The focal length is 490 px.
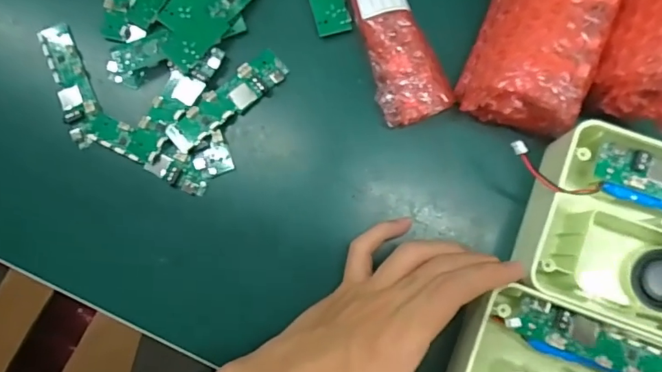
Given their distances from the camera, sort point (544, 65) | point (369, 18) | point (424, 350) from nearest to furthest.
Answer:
1. point (424, 350)
2. point (544, 65)
3. point (369, 18)

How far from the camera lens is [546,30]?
0.284 meters

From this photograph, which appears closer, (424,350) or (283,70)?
(424,350)

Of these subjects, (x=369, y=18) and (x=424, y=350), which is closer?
(x=424, y=350)

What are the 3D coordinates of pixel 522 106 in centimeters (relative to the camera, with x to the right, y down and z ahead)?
(11.5, -4.7, 29.3)

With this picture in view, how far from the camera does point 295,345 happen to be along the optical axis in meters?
0.288

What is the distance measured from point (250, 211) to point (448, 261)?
0.139 metres

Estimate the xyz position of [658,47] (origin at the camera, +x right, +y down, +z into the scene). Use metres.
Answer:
(0.175, -0.074, 0.262)

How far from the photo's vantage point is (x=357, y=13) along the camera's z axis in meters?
0.330

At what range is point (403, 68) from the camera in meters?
0.321

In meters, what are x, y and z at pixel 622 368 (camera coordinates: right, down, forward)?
(0.169, 0.106, 0.285)

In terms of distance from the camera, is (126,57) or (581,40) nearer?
(581,40)

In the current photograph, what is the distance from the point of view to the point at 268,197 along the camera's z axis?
340mm

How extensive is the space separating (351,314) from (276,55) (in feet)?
0.605

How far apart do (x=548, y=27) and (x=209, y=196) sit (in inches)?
9.40

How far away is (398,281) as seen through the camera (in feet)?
0.918

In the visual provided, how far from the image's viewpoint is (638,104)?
0.284 meters

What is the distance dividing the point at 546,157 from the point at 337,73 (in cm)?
15.3

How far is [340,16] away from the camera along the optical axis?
34.1cm

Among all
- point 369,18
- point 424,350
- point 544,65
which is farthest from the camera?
point 369,18

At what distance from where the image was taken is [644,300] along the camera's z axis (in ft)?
1.007

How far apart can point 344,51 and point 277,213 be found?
0.404ft

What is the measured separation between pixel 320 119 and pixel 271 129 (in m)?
0.035
